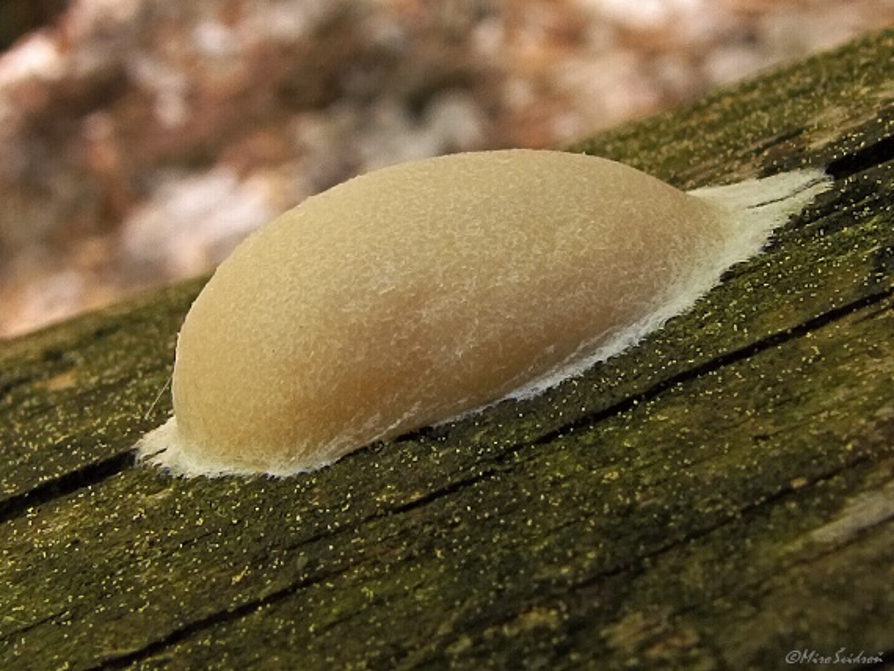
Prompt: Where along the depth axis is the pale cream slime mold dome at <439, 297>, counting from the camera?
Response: 4.4 inches.

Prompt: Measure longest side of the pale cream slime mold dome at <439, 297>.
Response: 2.4 inches.

